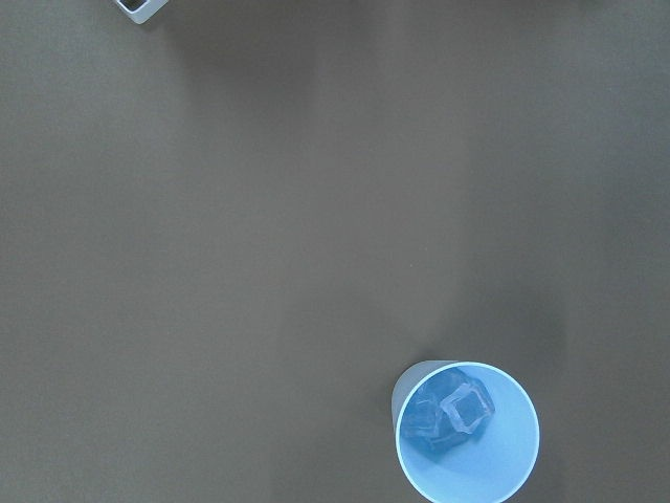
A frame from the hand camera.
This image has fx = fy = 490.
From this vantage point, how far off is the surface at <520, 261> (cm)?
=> Approx. 35.0cm
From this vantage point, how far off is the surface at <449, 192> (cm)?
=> Approx. 35.2cm
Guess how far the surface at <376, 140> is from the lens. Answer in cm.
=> Approx. 35.3cm
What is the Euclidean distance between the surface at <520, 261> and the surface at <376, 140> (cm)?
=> Approx. 13.5cm
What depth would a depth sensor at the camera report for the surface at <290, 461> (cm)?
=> Approx. 33.0cm
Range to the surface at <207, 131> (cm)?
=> Approx. 34.8cm
